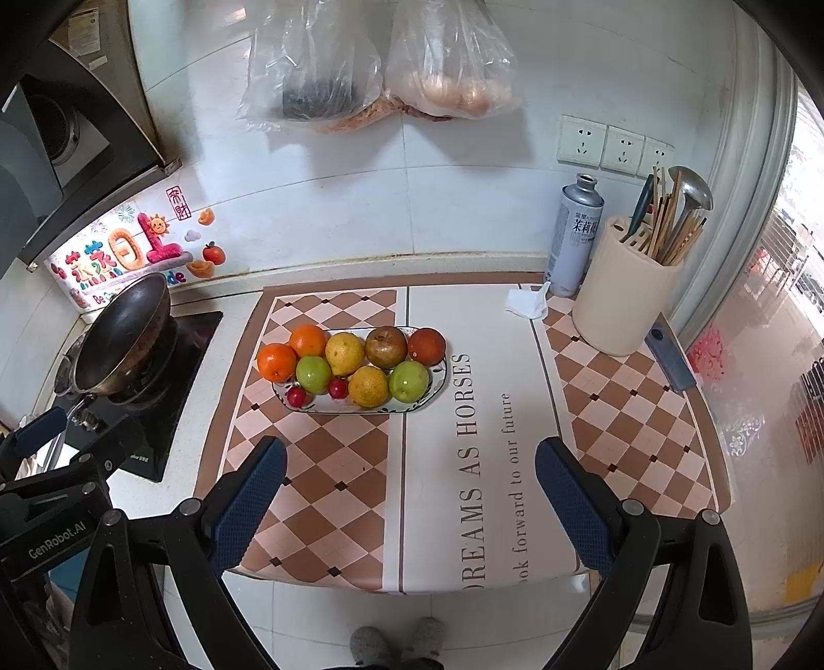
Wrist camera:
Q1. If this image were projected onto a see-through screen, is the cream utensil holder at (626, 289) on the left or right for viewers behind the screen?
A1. Left.

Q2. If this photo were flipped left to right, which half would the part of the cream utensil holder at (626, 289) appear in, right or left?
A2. Left.

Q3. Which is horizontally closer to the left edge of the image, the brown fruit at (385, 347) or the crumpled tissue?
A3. The brown fruit.

